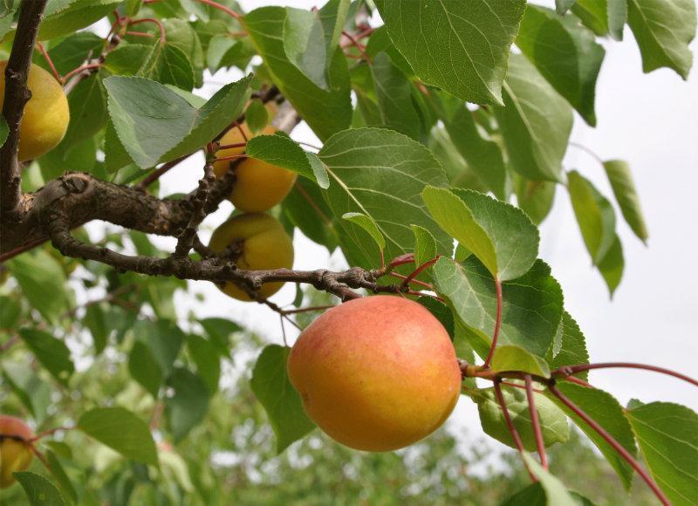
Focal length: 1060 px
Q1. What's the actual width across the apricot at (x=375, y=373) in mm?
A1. About 49 millimetres.

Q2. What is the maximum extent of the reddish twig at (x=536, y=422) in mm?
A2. About 29 millimetres.

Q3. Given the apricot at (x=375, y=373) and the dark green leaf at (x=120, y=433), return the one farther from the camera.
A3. The dark green leaf.

